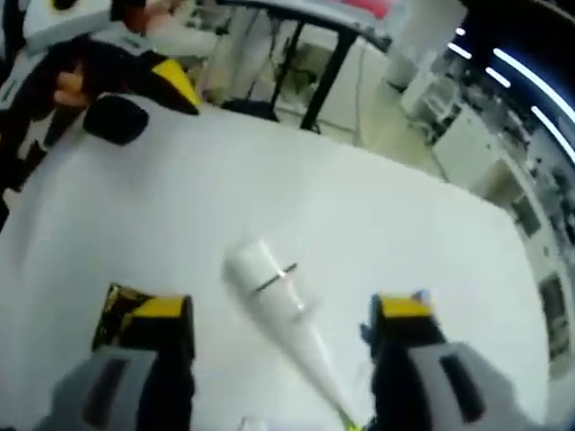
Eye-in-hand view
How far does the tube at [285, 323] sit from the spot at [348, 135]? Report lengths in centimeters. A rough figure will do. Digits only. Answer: 192
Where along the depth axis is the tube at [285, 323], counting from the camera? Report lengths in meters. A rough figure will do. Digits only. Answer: 0.18
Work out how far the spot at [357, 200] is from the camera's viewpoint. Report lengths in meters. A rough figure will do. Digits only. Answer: 0.29
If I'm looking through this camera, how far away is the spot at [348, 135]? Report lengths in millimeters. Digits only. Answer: 1863
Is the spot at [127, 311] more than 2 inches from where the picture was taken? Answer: yes
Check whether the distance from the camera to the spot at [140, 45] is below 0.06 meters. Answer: no
